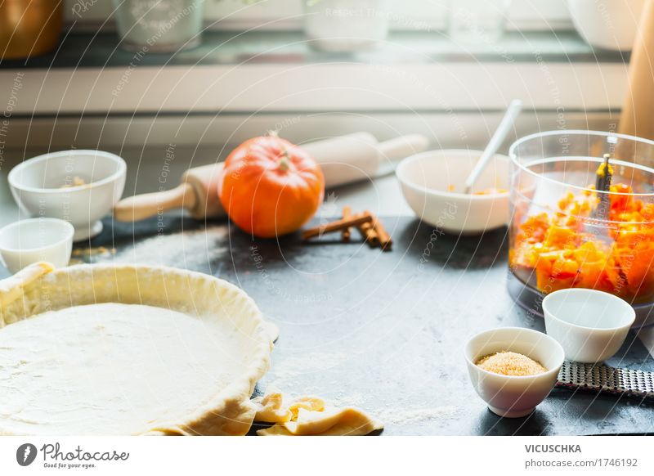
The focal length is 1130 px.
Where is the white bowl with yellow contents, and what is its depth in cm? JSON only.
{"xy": [70, 187], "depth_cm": 129.4}
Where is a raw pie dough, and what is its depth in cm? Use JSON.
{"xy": [310, 417], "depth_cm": 99.9}
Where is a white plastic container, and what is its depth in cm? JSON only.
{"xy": [588, 323], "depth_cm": 109.1}
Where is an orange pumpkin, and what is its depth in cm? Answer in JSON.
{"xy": [271, 186], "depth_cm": 127.0}
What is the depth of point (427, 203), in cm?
128.7
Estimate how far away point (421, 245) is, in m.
1.287
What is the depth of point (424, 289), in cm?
120.0
